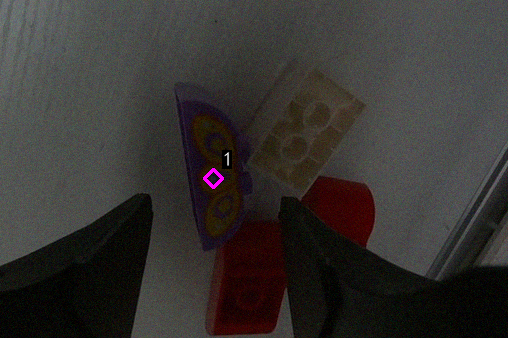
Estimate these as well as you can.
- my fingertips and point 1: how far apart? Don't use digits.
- One centimetre.
